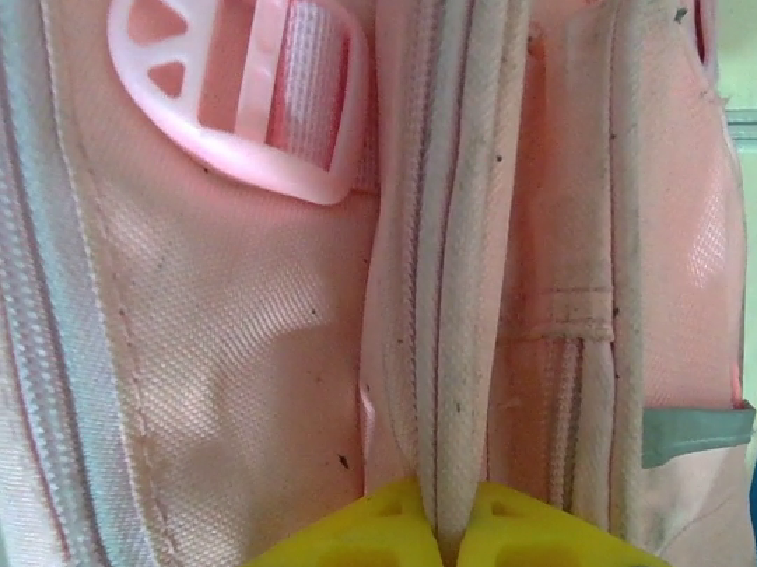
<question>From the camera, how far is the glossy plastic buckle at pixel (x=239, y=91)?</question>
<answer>About 0.082m from the camera.</answer>
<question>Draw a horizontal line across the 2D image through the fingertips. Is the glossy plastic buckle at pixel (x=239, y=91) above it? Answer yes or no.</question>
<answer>Yes.</answer>
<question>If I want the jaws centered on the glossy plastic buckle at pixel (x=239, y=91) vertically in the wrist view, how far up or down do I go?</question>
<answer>The glossy plastic buckle at pixel (x=239, y=91) is 0.066m up.</answer>
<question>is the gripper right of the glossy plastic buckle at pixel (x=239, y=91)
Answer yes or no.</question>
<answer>Yes</answer>
